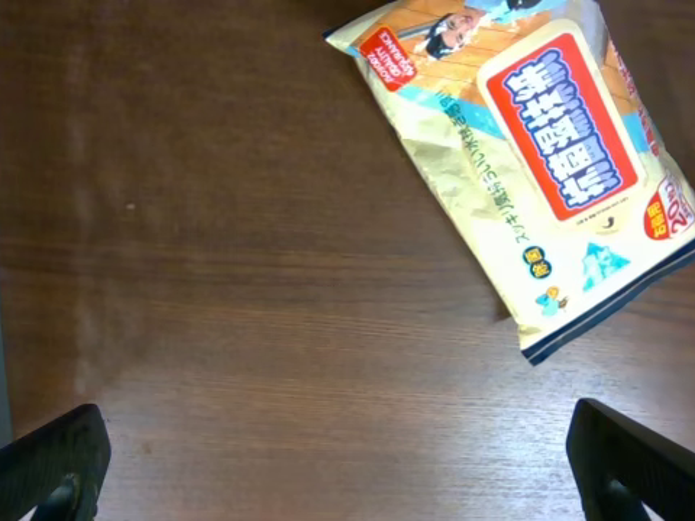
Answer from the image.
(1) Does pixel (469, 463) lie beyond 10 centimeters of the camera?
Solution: Yes
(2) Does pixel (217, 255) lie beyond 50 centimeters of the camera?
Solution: No
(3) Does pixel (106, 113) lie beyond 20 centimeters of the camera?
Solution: Yes
